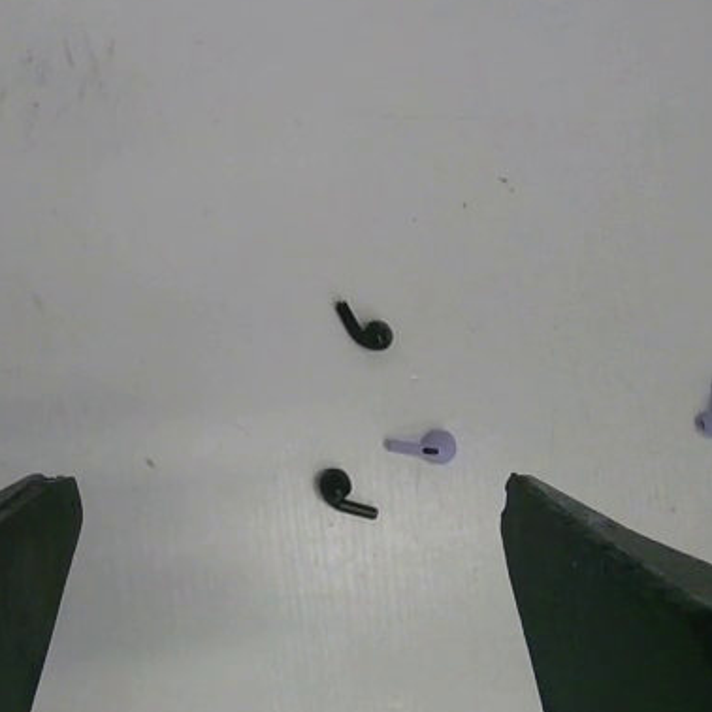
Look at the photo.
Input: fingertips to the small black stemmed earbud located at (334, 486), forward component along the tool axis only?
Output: Roughly 11.0 centimetres
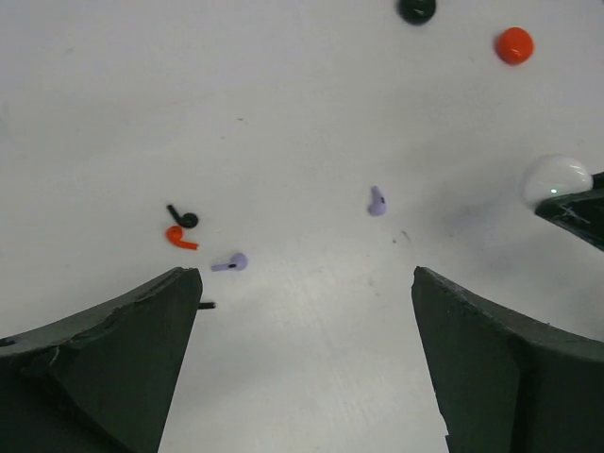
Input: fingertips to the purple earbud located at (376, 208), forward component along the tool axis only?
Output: Roughly 19.0 centimetres
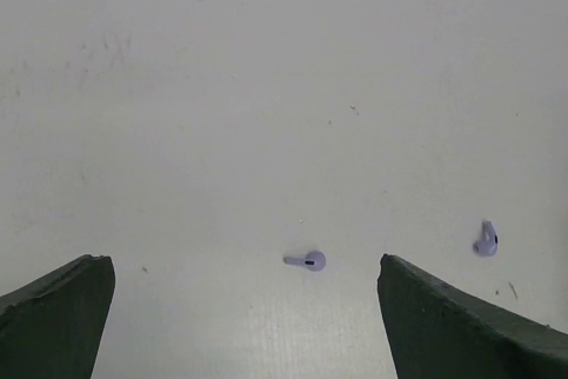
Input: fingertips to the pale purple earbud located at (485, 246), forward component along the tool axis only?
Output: Roughly 15.4 centimetres
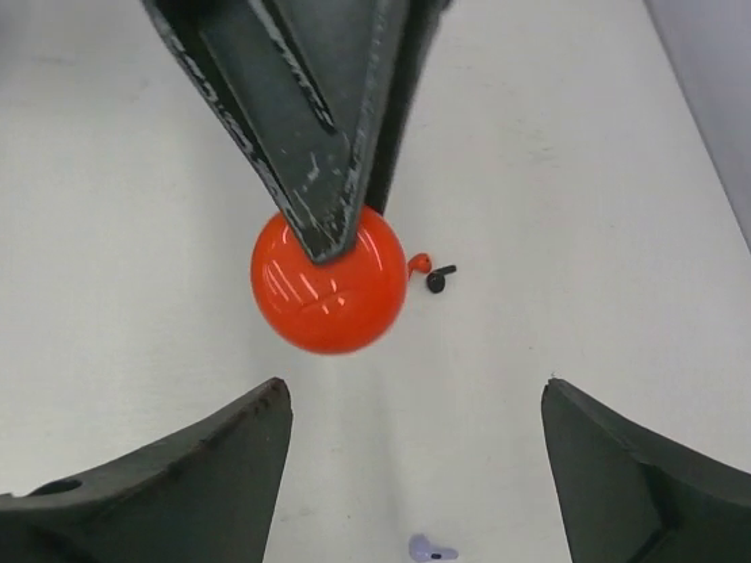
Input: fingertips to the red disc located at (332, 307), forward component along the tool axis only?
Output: Roughly 2.0 centimetres
